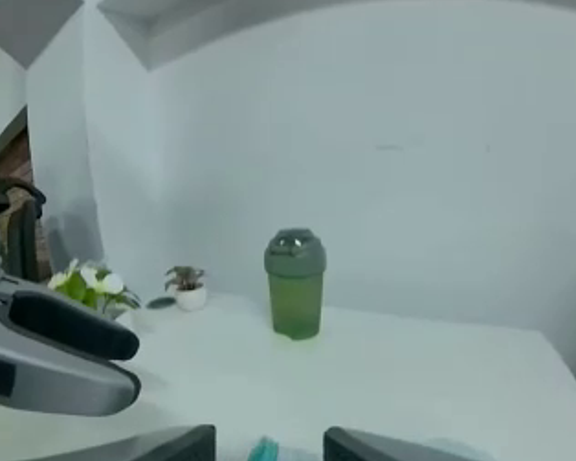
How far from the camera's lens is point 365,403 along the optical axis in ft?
0.811

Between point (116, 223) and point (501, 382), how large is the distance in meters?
0.782

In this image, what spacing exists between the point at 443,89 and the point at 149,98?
678 mm

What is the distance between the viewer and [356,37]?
0.483 m

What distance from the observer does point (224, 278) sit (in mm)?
687

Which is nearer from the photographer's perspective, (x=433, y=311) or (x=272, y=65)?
(x=433, y=311)

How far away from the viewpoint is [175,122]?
0.671 meters

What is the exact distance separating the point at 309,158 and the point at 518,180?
38.4 centimetres

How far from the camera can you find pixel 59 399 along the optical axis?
0.311 ft

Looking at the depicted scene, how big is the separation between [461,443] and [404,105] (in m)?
0.506

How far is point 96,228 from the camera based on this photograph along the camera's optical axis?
574 mm

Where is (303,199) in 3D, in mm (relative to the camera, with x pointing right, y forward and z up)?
(32, 575, 64)

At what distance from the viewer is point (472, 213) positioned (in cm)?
45.3

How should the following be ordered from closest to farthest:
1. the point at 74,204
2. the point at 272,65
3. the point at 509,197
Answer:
the point at 509,197, the point at 272,65, the point at 74,204

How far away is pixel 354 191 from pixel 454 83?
0.865ft

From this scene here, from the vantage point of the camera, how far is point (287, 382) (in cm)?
28.5

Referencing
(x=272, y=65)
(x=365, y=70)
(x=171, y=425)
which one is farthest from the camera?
(x=272, y=65)

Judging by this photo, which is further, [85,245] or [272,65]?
[85,245]

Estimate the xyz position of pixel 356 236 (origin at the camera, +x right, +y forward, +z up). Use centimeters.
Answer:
(13.5, 54.2, -0.9)

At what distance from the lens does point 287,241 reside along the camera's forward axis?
1.193 ft

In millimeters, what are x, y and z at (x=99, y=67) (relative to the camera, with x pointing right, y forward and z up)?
(-429, 555, 406)

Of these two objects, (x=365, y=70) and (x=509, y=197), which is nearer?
(x=509, y=197)

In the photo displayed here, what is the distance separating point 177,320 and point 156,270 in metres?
0.305
